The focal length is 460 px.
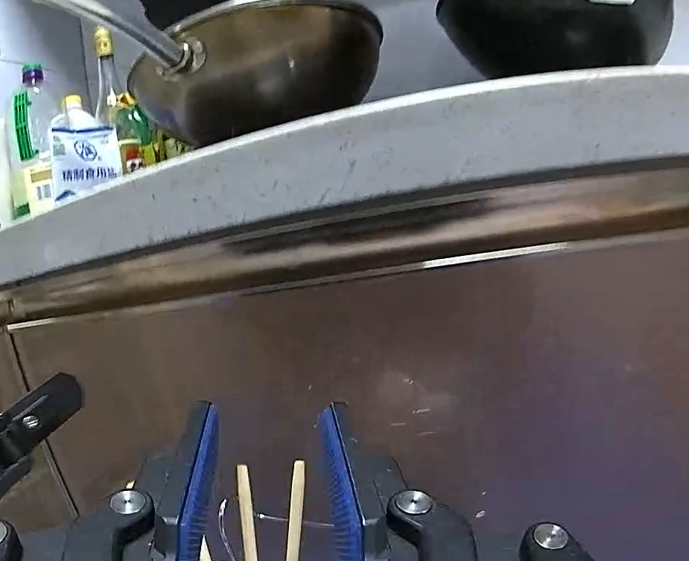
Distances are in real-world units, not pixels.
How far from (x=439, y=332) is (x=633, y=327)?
108 mm

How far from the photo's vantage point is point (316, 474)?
26.4 cm

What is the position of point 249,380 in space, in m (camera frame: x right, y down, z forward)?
(-0.054, 0.058, 0.259)

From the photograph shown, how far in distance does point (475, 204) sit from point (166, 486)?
0.597ft

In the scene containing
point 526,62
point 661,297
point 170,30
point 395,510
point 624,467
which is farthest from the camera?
point 526,62

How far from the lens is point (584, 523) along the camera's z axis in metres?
0.232

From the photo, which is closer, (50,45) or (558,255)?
(558,255)

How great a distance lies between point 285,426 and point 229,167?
0.151m

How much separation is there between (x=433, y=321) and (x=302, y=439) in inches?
4.12

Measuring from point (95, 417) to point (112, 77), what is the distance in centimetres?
55.8

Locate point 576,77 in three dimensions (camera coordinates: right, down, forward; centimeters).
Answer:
(11.3, -9.5, 18.3)

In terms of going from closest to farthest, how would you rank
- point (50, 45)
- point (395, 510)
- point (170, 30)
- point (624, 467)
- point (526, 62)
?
1. point (395, 510)
2. point (624, 467)
3. point (170, 30)
4. point (526, 62)
5. point (50, 45)

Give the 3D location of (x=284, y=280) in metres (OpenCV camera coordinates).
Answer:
(-0.031, 0.000, 0.242)

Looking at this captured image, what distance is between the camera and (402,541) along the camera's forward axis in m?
0.071

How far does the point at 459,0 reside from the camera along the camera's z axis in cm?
42.0

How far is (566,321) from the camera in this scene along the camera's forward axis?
0.215m

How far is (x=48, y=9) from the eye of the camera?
716mm

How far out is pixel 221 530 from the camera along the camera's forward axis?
0.926 ft

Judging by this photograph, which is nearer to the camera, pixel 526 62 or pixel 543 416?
pixel 543 416

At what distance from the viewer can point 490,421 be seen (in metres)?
0.234

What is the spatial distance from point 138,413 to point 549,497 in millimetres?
276

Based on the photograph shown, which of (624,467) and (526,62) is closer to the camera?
(624,467)

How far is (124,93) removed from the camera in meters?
0.617
